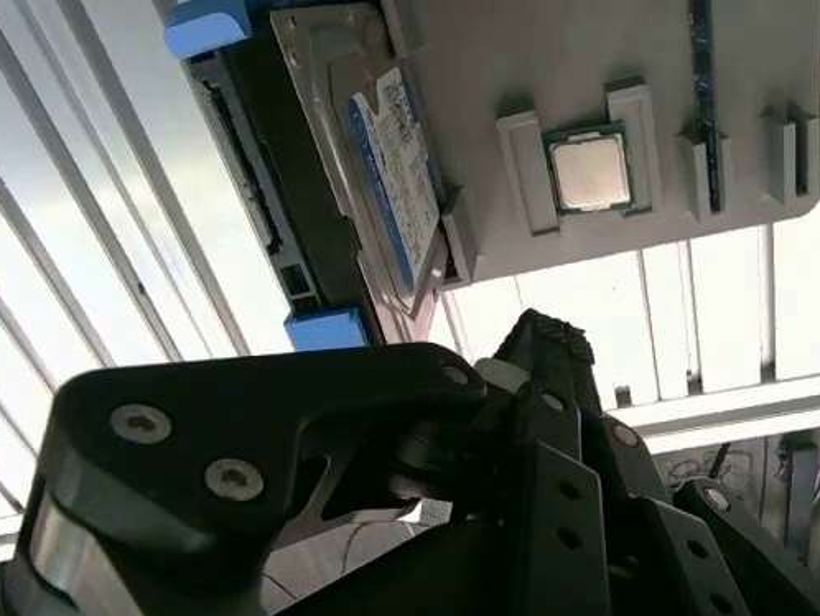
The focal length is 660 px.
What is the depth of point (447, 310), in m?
0.34
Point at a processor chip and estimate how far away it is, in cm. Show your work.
Location: (590, 163)
Edges: (584, 134), (595, 209)
Apparent size = sqrt((595 - 584)^2 + (209 - 134)^2) = 76 px
Real size: about 3.2 cm
Distance from the camera = focal length * real size / apparent size = 660 * 3.2 / 76 = 27.8 cm
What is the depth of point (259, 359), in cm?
9.1
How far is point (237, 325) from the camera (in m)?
0.35
